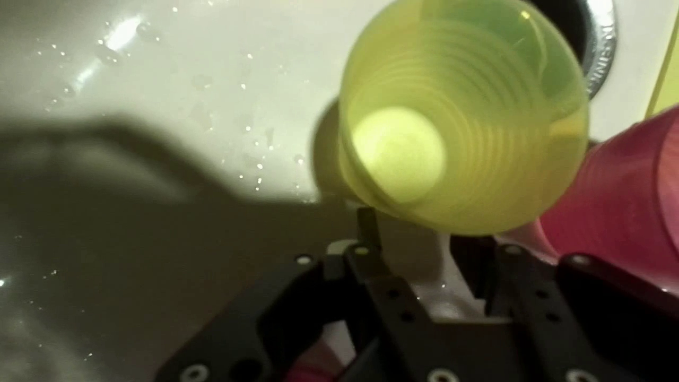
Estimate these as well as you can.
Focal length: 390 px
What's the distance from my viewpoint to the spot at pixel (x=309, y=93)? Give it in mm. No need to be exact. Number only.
192
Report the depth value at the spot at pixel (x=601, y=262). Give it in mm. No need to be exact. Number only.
118
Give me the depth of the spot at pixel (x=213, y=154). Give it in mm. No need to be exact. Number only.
184
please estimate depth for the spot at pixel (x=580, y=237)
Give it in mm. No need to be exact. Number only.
168
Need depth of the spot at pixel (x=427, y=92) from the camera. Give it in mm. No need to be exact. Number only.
179
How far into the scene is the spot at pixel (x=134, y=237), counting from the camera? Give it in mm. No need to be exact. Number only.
176
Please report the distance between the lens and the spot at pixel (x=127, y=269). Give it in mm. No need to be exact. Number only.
175
